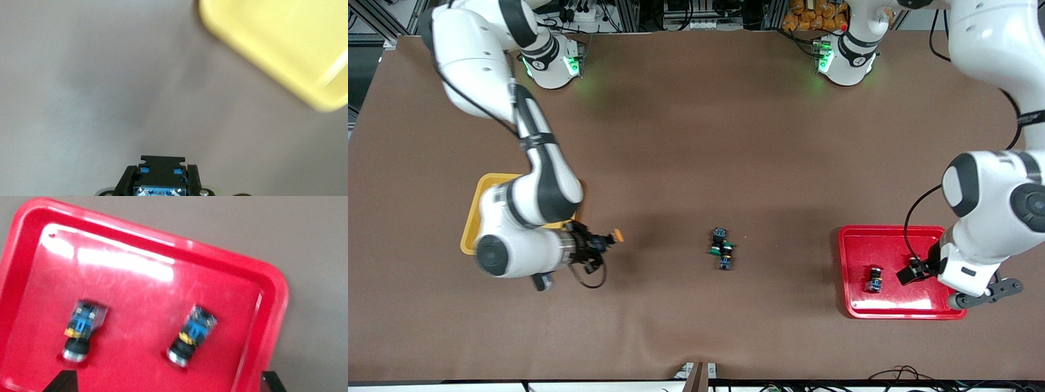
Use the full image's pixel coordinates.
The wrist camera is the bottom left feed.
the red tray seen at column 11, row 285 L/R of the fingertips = left
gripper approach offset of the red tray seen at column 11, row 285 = 8.3 in
